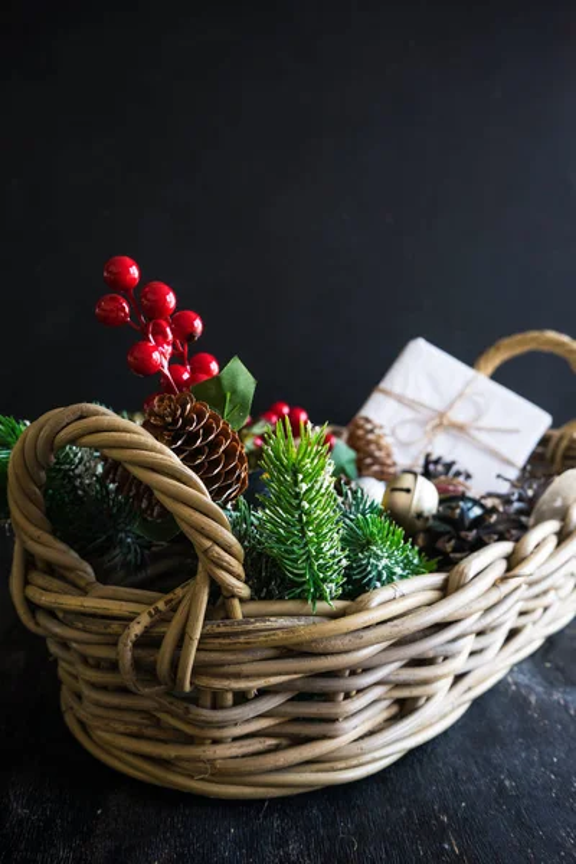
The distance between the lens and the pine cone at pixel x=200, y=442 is 53.0 centimetres.
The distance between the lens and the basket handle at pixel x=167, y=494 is 48.3 centimetres.
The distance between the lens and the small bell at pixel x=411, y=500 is 67.7 centimetres.
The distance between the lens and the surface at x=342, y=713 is 53.9 centimetres.
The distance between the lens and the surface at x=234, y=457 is 53.9 centimetres.
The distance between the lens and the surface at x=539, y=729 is 63.7 centimetres.
